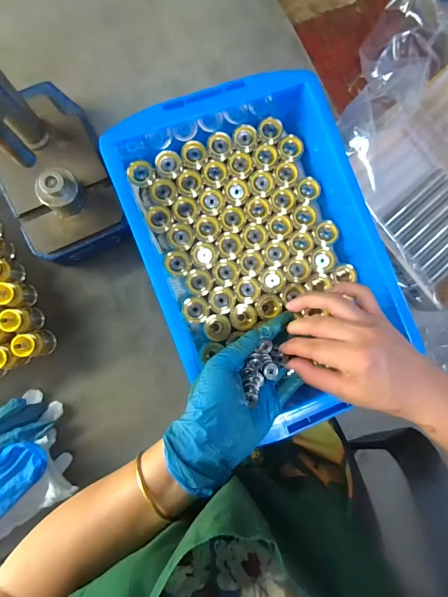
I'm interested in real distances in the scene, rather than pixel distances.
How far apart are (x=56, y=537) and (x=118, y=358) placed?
185mm

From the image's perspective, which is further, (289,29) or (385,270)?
(289,29)

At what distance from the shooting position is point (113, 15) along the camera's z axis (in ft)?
1.391

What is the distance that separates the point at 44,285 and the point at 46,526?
0.267m

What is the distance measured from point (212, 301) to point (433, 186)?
354 mm

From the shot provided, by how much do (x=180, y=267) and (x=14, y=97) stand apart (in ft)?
0.758

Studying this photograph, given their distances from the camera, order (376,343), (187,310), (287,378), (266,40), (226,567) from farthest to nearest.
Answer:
(266,40) → (187,310) → (287,378) → (376,343) → (226,567)

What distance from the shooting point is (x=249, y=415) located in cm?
28.1

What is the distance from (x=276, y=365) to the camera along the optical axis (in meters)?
0.317

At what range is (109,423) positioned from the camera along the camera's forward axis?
378mm

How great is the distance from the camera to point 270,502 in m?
0.271

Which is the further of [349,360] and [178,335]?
[178,335]

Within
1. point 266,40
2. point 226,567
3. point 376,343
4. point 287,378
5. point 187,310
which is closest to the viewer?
point 226,567

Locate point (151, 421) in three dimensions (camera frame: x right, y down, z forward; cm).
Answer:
(-8.5, 14.3, 37.3)

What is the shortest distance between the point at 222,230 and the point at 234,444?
0.230m

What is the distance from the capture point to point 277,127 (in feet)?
1.242

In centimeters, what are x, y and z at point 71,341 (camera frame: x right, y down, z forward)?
(-20.3, 5.8, 42.6)

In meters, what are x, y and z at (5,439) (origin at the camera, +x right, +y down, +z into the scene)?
(-0.254, 0.164, 0.373)

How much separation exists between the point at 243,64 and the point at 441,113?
274 mm

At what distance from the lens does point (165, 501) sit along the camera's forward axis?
257 mm

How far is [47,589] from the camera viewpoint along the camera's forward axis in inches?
9.55

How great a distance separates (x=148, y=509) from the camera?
0.866 feet
